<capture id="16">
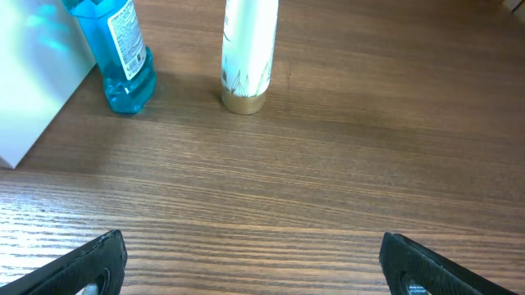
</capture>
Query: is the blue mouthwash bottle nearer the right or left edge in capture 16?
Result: left
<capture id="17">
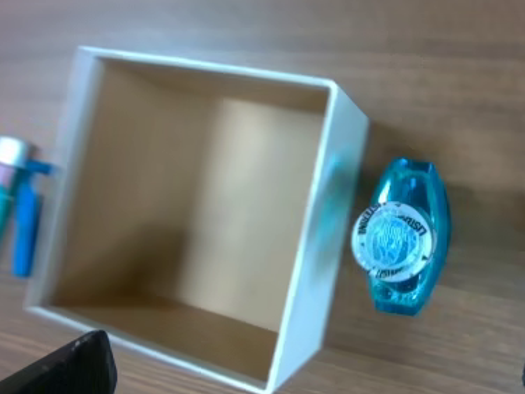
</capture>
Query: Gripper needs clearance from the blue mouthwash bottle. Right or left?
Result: left
